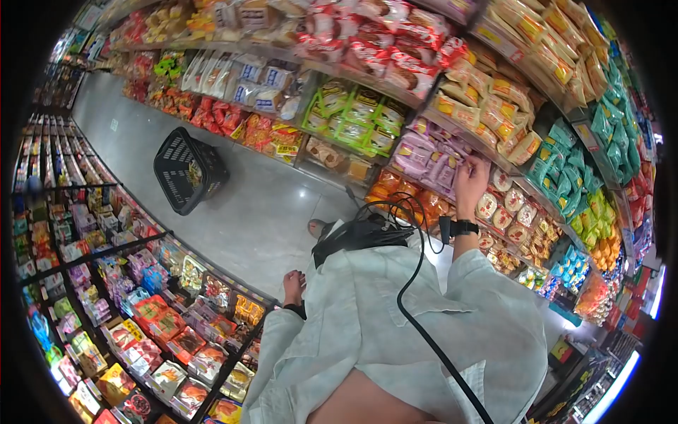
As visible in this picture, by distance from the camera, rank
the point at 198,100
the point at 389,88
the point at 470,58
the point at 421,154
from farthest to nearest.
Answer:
the point at 198,100
the point at 421,154
the point at 389,88
the point at 470,58

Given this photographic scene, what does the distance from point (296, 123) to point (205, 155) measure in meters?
0.99

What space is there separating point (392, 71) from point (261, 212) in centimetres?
135.4

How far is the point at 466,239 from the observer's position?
1.446 feet

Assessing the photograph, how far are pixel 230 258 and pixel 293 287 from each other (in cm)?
116.3

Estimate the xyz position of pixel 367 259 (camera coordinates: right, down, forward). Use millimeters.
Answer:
(59, 102, 445)

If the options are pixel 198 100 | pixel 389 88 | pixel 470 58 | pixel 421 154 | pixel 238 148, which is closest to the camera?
pixel 470 58

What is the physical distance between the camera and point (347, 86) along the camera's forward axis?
0.55 m

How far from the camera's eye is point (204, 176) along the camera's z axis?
1065 mm

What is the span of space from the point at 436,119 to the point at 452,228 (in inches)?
10.23

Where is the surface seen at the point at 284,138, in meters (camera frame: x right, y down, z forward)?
(-0.215, -0.288, 0.800)

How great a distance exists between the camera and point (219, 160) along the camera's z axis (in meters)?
1.42

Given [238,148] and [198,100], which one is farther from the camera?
[238,148]

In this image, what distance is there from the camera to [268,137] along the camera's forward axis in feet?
2.60

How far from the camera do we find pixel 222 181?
4.718 ft

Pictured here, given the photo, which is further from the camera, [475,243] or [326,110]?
[326,110]

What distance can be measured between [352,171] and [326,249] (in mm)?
409

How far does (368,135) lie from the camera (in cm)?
58.2

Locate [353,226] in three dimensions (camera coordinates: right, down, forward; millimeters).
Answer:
(35, 37, 541)

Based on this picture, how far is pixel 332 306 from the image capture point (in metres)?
0.33

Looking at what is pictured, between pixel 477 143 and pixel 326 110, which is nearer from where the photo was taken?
pixel 477 143

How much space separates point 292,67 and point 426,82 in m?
0.42

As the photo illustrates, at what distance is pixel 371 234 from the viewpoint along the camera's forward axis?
498mm
